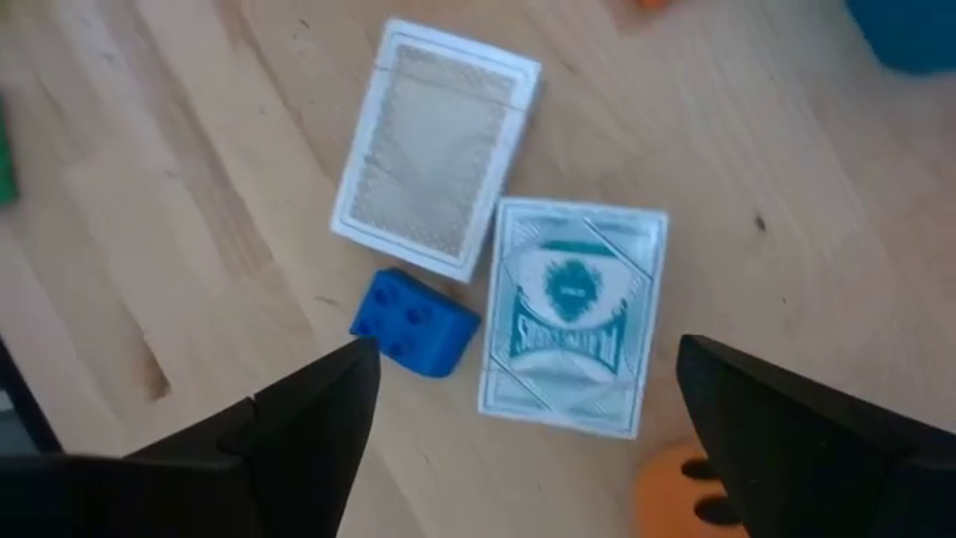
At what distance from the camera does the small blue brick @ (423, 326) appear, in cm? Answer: ~20.4 cm
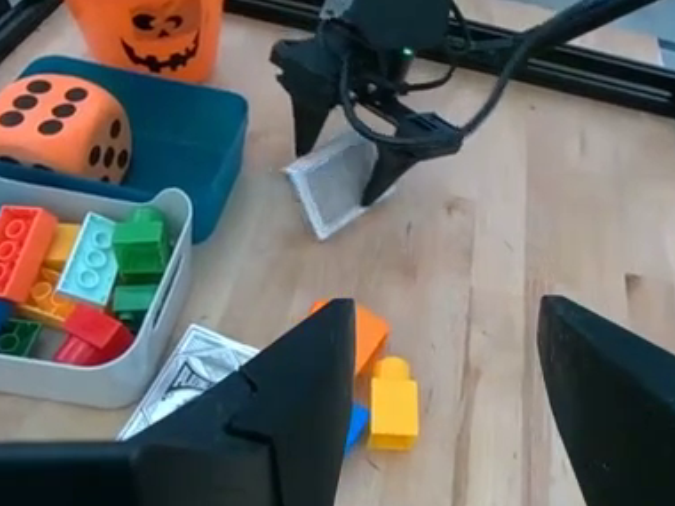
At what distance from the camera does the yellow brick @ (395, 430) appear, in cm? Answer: ~36.7 cm
